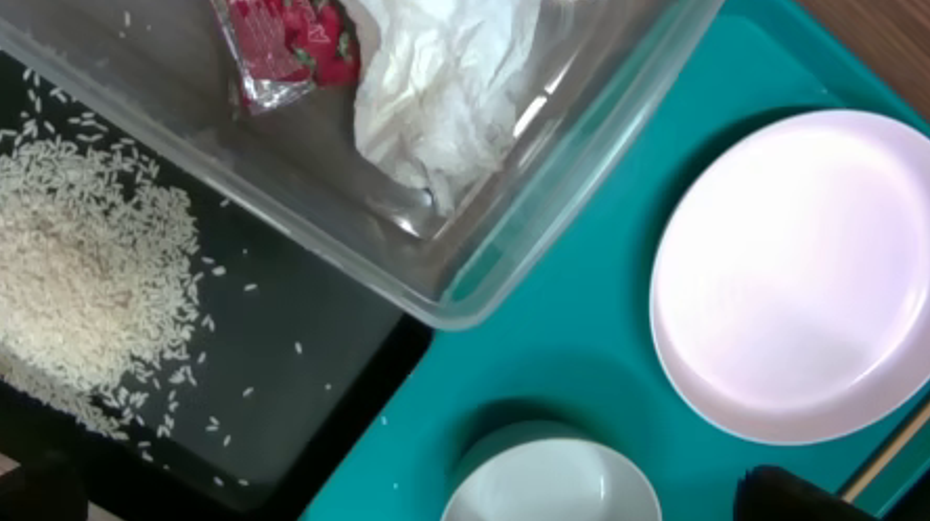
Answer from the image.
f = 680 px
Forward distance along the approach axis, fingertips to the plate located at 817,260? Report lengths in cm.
Around 27.1 cm.

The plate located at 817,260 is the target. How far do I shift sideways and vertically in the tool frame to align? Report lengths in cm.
22.9 cm to the right, 10.1 cm down.

